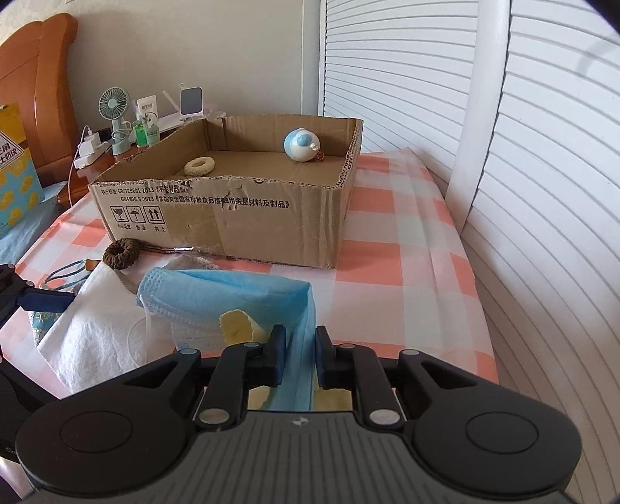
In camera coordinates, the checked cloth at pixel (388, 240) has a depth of 26.8 cm.
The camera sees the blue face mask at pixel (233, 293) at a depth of 12.7 cm.
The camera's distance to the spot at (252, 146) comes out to 42.6 cm.
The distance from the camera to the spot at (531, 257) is 23.0 cm.
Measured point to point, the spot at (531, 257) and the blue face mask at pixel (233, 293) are 29.2 cm apart.
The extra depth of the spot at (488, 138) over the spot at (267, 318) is 12.2 cm.
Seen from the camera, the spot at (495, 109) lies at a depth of 22.7 cm.
